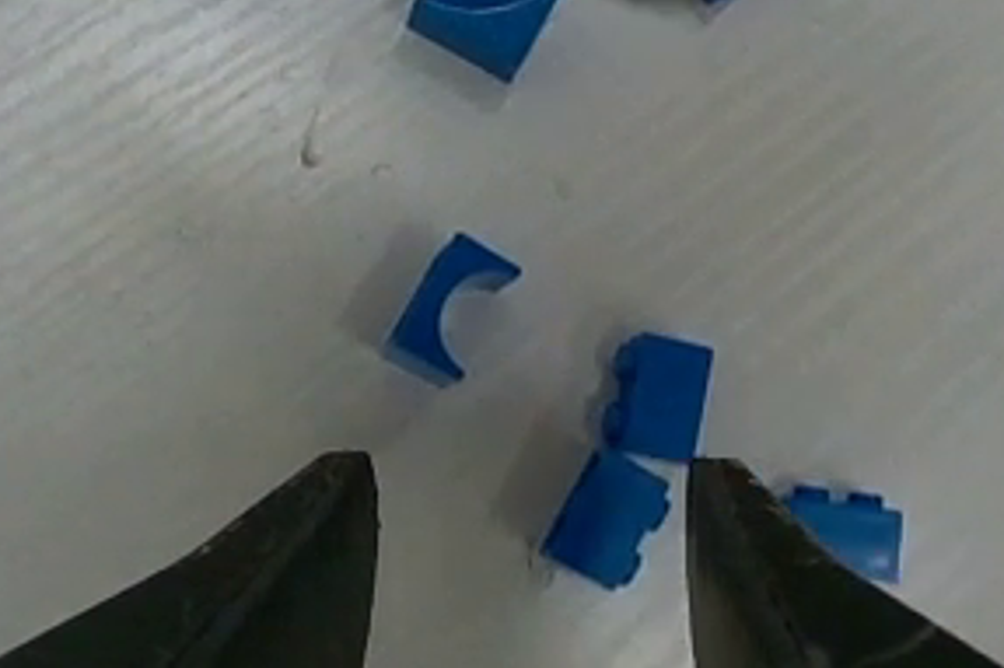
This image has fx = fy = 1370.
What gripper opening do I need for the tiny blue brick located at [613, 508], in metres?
0.011 metres
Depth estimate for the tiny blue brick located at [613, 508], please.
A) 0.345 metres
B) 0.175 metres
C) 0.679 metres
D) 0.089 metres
B
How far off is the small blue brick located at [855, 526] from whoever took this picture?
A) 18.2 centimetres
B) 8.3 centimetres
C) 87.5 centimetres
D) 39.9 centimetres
A
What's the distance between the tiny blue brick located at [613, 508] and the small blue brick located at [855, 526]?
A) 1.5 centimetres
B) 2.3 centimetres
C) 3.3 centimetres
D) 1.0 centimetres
C
